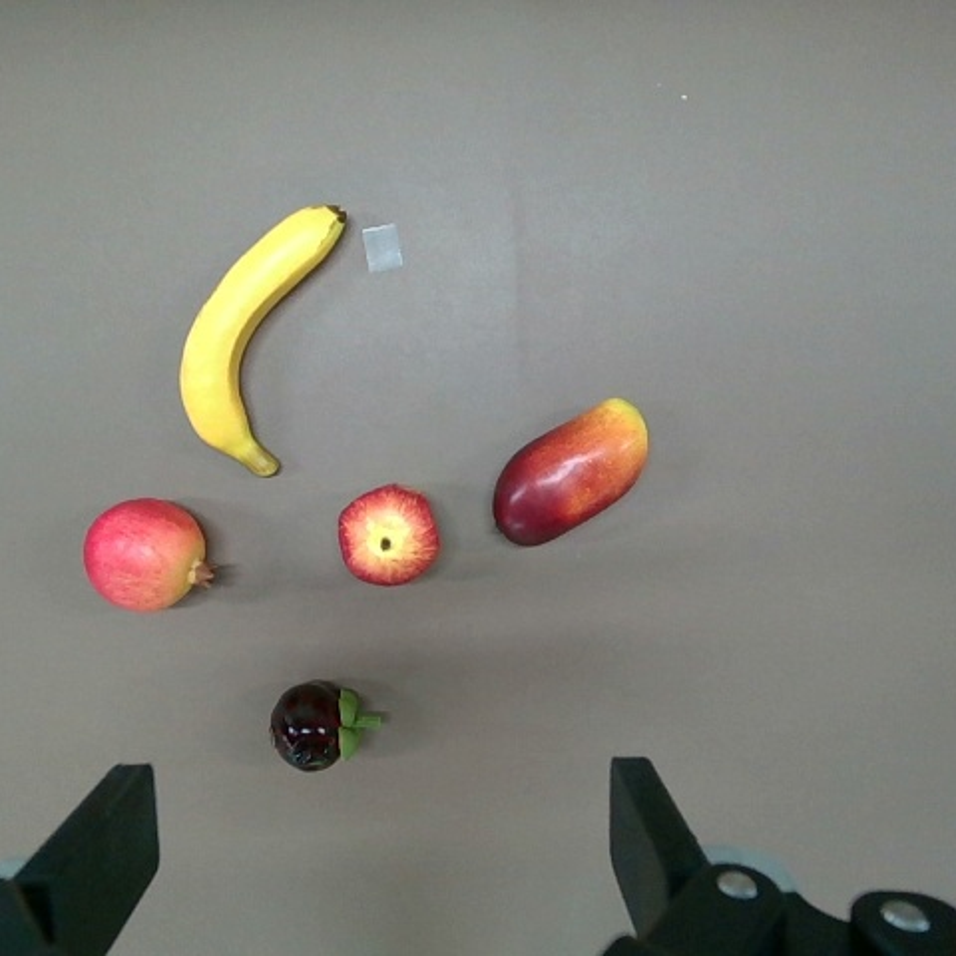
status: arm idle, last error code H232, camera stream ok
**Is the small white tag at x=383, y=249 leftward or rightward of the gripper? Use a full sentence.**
Relative to the end effector, the small white tag at x=383, y=249 falls on the left.

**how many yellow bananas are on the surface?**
There is one banana.

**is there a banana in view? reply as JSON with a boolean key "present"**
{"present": true}

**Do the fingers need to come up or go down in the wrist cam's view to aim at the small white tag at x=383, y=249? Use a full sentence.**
In the camera picture, the jaws need to travel toward the small white tag at x=383, y=249 by going up.

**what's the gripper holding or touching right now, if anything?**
The gripper isn't holding or touching any object.

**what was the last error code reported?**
H232

